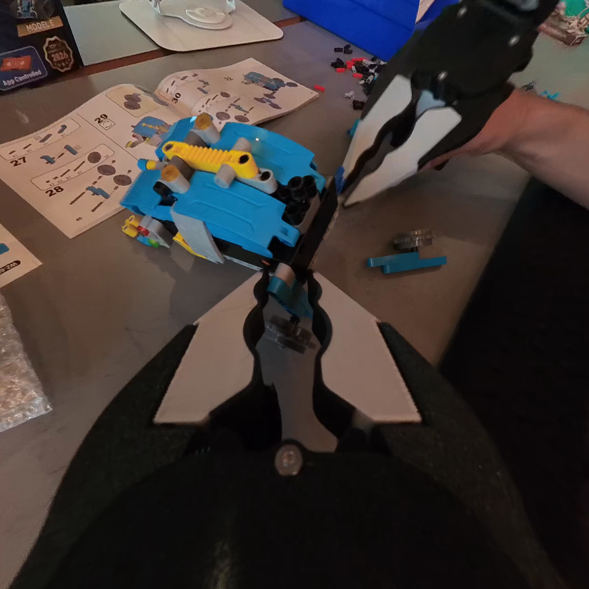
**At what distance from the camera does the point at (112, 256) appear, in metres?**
0.201

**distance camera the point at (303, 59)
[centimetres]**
42.1

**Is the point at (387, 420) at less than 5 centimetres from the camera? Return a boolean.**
False

